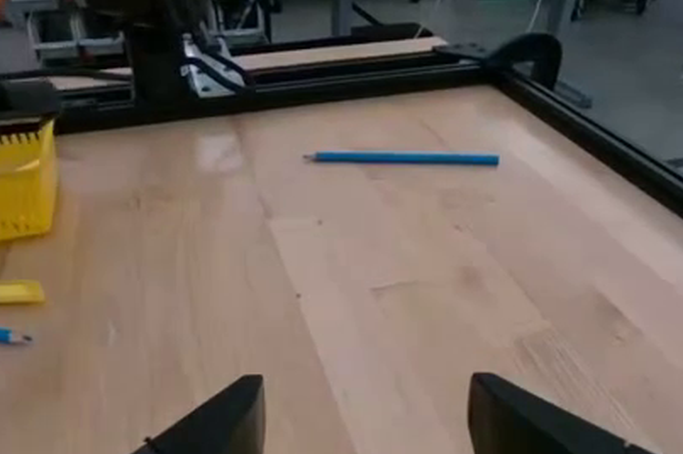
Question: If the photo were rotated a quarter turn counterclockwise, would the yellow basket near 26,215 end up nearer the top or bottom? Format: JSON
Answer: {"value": "bottom"}

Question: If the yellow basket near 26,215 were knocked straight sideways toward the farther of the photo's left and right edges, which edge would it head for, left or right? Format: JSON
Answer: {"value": "right"}

